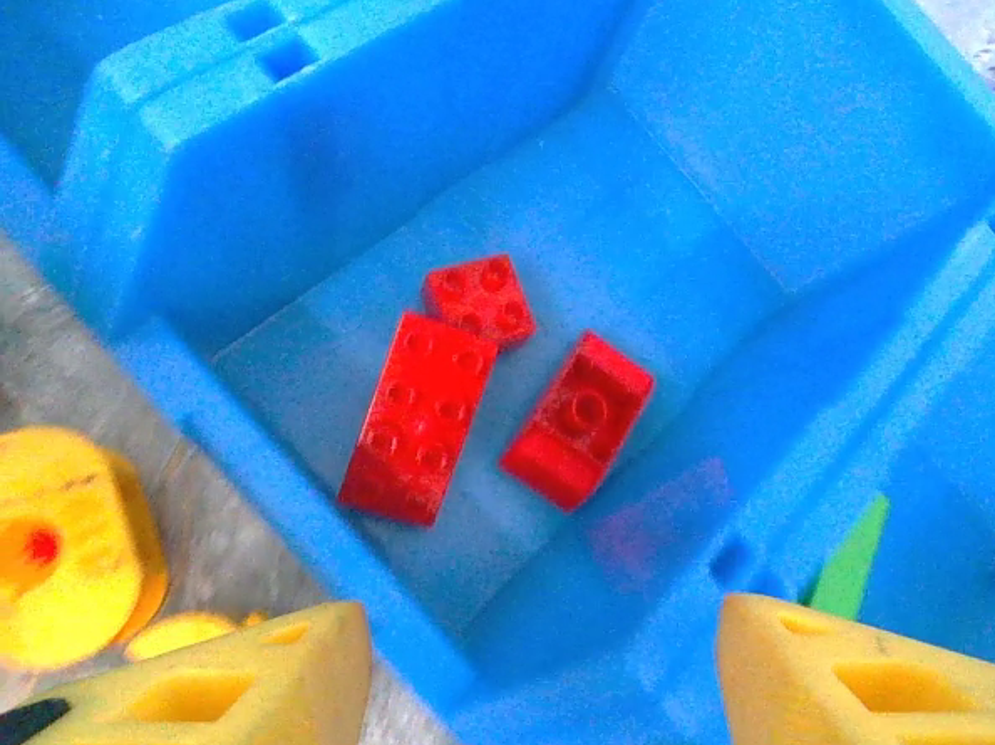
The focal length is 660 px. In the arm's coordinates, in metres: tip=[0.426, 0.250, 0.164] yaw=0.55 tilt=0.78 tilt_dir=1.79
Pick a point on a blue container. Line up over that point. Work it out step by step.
Blue container: at (757, 181)
Going straight down, the gripper lands at: (419, 602)
Gap right in the image: about 0.128 m
Gap up in the image: about 0.163 m
Image right, in the arm's axes = (cos(yaw), sin(yaw)) = (cos(0.55), sin(0.55)) = (0.853, 0.523)
Image up, in the arm's axes = (-sin(yaw), cos(yaw)) = (-0.523, 0.853)
Move = gap right * image right + gap up * image up = 0.128 * (0.853, 0.523) + 0.163 * (-0.523, 0.853) = (0.024, 0.206) m
New position = tip + move = (0.426, 0.250) + (0.024, 0.206) = (0.450, 0.456) m
Distance to move = sqrt(0.024^2 + 0.206^2) = 0.207 m
Lined up already (within 0.02 m)? 0.207 >= 0.02, so no
